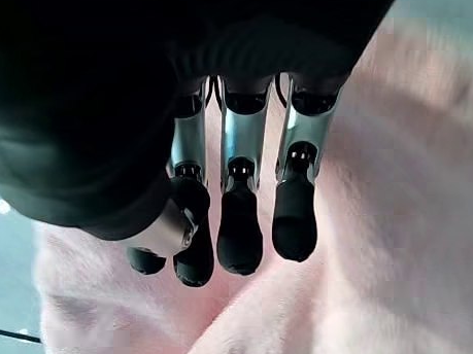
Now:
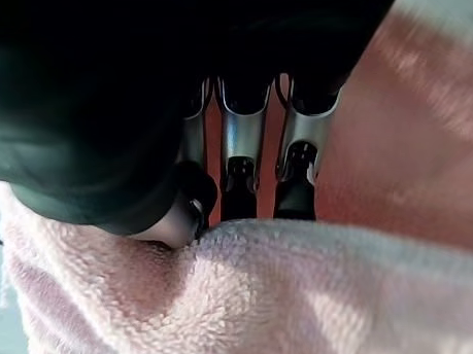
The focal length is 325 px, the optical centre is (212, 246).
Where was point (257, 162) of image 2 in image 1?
on the gripper
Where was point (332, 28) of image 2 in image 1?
on the gripper
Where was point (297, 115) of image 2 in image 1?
on the gripper
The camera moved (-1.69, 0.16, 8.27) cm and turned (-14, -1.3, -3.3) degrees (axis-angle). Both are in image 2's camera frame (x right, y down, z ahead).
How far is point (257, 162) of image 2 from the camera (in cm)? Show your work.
Same point in image 1: it moves with the camera, so can't triangulate
Depth by eye ≈ 11.9 cm
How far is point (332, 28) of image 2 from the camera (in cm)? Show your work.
Same point in image 1: it moves with the camera, so can't triangulate
Depth by eye ≈ 7.0 cm
